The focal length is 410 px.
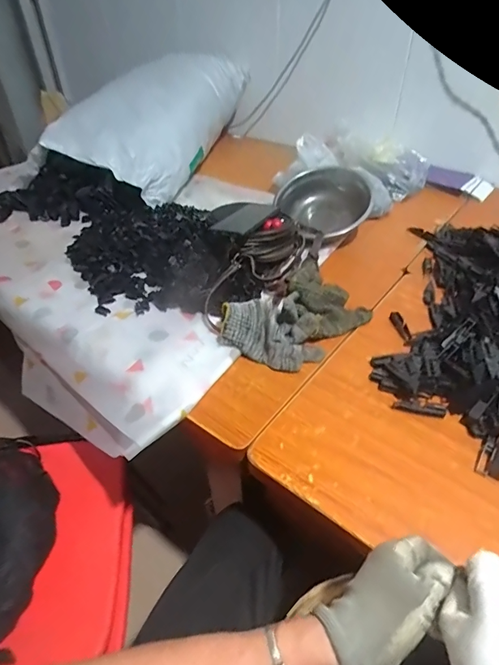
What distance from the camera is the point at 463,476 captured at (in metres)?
0.477

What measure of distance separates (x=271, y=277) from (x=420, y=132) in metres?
0.660

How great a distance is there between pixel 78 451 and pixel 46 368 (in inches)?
6.09

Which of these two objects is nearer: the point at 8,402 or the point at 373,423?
the point at 373,423

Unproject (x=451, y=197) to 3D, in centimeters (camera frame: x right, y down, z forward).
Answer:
(50.4, -33.7, 102.4)

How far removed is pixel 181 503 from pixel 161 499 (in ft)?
0.161

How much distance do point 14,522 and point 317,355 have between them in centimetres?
48.6

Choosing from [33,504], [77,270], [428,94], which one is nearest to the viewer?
[33,504]

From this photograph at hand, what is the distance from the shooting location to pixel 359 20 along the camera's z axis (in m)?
1.033

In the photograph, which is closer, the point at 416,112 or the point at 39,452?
the point at 39,452

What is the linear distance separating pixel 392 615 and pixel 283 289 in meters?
0.485

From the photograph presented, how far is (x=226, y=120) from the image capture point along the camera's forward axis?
1313 mm

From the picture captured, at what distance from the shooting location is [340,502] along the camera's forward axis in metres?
0.456

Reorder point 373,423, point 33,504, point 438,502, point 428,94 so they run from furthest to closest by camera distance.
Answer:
point 428,94, point 33,504, point 373,423, point 438,502

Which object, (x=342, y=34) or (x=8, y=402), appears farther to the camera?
(x=8, y=402)

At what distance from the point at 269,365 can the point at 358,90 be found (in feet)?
2.959

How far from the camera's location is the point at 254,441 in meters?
0.513

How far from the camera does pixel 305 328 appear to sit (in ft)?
2.059

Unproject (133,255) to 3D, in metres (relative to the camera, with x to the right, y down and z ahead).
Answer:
(-0.228, -0.151, 0.808)

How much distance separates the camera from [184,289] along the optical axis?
2.383ft

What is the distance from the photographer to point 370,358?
61.6 centimetres

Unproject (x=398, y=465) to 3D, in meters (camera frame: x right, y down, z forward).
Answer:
(0.177, 0.158, 0.489)

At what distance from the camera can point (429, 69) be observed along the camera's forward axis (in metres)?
1.005
